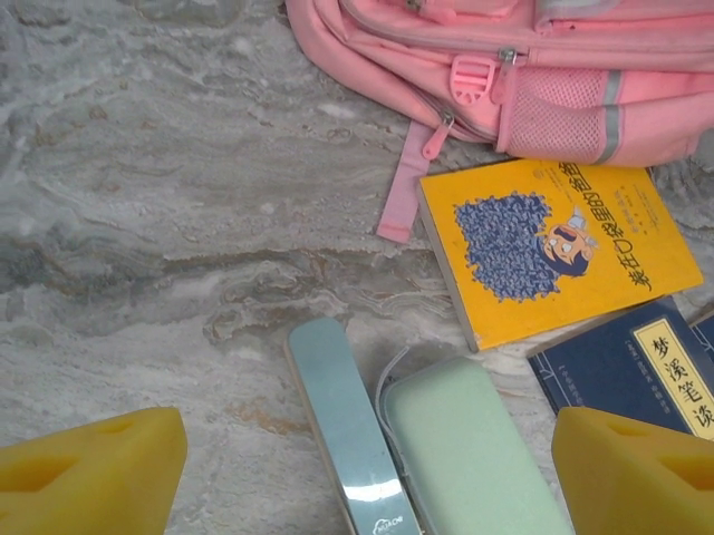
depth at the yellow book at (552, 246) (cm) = 35.1
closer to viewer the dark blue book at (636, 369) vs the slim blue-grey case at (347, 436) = slim blue-grey case
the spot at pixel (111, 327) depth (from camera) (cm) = 30.6
